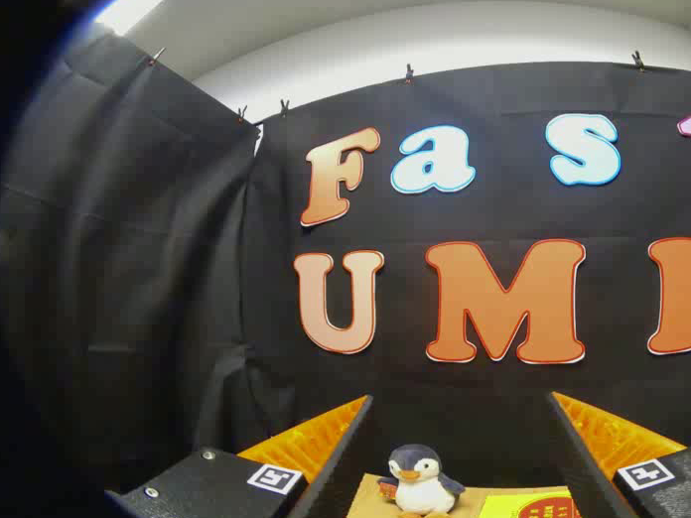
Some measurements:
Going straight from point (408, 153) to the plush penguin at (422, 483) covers nine hundred fifty-eight millimetres.
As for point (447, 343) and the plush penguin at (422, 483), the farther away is point (447, 343).
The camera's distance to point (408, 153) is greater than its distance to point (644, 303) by four hundred twenty-one millimetres.
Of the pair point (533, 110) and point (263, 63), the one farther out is point (263, 63).
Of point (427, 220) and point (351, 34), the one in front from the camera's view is point (427, 220).
